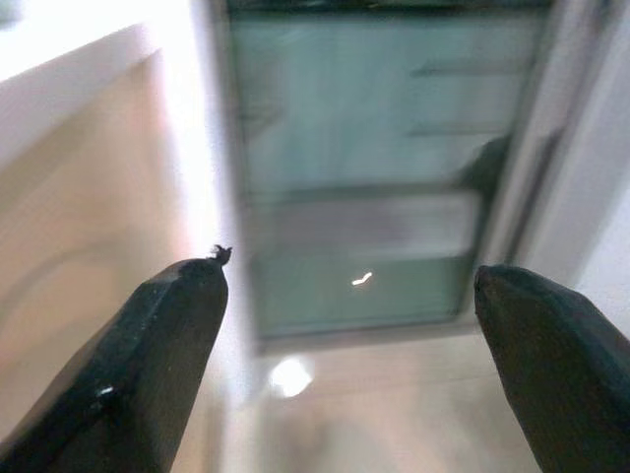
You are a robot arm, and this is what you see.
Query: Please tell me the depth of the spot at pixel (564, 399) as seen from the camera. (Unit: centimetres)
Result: Roughly 7 cm from the viewpoint.
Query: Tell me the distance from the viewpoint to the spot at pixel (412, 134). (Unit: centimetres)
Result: 80 cm, roughly.
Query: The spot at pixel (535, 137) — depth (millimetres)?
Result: Estimated at 770 mm.
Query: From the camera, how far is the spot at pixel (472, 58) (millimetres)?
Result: 741 mm, roughly.
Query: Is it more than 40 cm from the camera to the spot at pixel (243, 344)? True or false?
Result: True.
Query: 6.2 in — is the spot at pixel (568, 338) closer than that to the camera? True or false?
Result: True.
